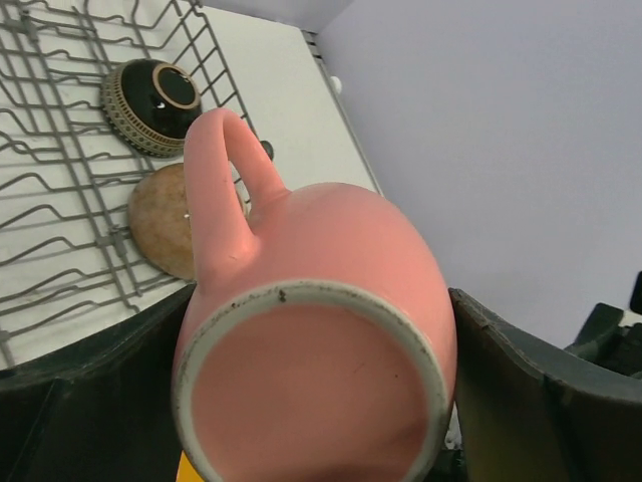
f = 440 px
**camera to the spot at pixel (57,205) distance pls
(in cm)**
41.2

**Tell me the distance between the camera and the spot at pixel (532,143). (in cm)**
70.7

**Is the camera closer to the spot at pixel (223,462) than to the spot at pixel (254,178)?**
yes

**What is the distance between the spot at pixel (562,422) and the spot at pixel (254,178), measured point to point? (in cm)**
10.0

